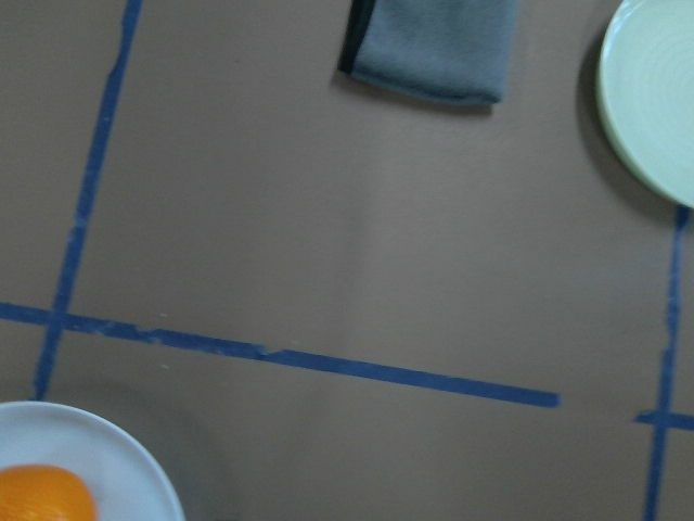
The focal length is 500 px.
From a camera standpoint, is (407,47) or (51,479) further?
(407,47)

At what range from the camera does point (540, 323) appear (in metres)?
0.34

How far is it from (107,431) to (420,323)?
0.20 metres

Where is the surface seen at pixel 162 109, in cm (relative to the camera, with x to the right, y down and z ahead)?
(-12.2, -9.8, 32.9)

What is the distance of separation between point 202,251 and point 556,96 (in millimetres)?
269

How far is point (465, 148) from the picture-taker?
346 mm

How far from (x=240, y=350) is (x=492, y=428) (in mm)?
171

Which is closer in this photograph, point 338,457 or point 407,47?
point 338,457

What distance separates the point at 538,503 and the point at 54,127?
395mm

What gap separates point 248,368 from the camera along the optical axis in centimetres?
31.6

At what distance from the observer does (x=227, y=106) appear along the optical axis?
0.33 metres

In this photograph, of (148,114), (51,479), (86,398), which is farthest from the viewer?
(148,114)

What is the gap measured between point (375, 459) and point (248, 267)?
0.15 m

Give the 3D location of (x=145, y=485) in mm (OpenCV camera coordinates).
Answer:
(-119, 134, 295)

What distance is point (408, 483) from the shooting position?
12.51 inches

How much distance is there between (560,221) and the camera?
0.35 meters

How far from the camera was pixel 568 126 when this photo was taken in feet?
1.17

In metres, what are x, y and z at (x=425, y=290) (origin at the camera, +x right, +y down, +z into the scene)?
(0.051, 0.021, 0.332)

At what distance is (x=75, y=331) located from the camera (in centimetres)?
30.8

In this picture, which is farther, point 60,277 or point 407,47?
point 407,47

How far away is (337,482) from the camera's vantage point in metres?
0.31

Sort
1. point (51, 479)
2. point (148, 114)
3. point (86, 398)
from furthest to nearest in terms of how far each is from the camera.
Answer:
point (148, 114) → point (86, 398) → point (51, 479)

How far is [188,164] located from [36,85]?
0.11 metres
